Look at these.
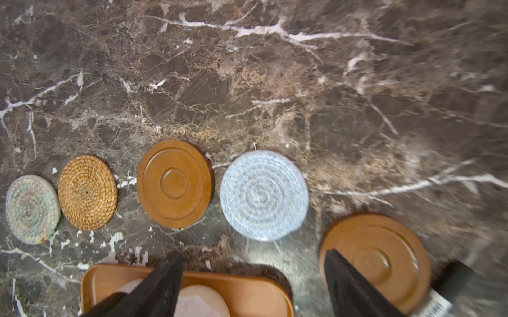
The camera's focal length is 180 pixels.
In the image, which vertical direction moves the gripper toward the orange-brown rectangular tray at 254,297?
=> down
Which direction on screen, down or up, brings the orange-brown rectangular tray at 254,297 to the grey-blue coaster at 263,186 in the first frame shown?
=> up
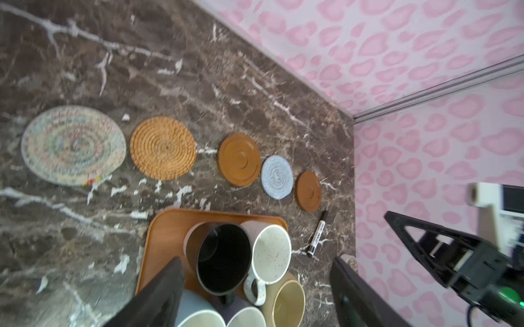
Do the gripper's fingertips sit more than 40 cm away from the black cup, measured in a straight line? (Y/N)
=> N
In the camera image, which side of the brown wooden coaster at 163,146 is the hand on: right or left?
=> right
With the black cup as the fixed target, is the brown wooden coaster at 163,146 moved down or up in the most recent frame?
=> down
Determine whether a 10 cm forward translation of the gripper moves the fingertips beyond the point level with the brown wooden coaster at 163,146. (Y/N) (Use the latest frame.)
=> N
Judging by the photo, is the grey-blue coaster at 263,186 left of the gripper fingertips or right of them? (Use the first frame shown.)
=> right
